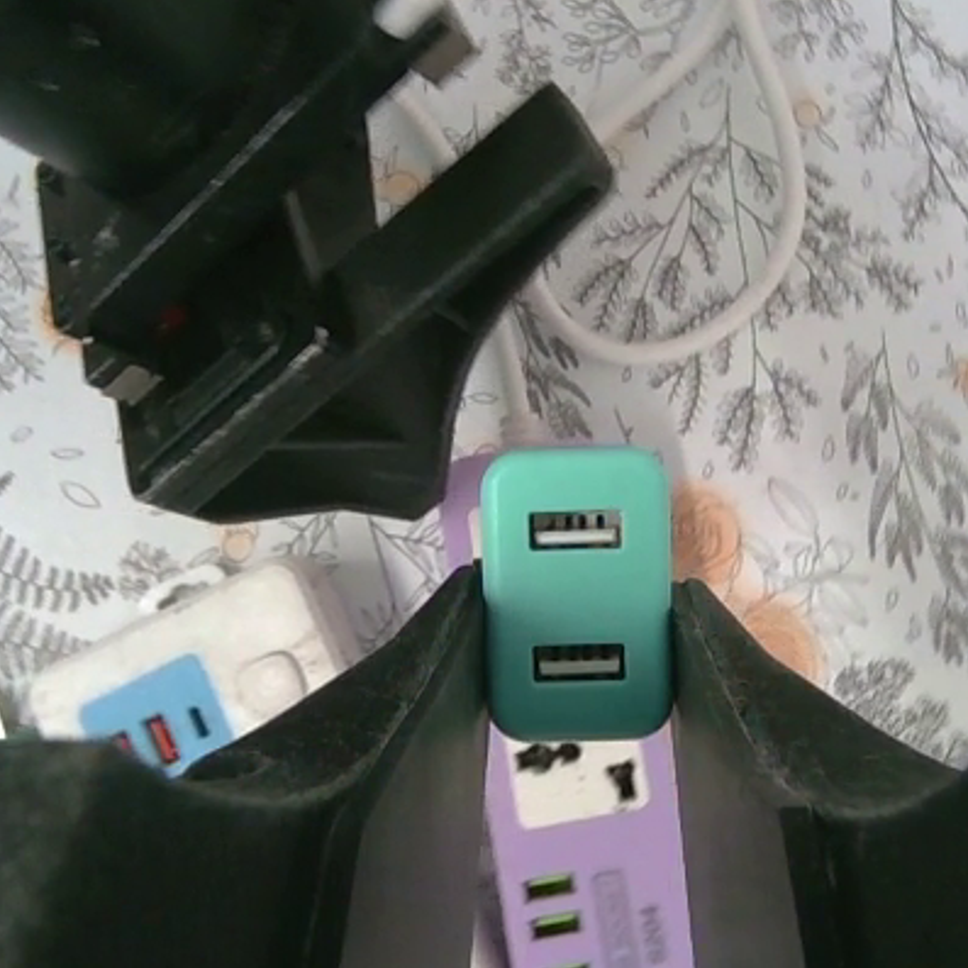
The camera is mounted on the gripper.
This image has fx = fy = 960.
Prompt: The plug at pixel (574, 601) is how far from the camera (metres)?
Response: 0.13 metres from the camera.

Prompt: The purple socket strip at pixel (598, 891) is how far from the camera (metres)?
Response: 0.24 metres from the camera.

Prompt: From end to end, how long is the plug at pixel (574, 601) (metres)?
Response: close to 0.04 metres

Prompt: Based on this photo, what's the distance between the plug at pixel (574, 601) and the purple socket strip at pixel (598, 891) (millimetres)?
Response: Around 142 millimetres, point to point.

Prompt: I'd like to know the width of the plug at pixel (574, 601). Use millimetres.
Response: About 25 millimetres.

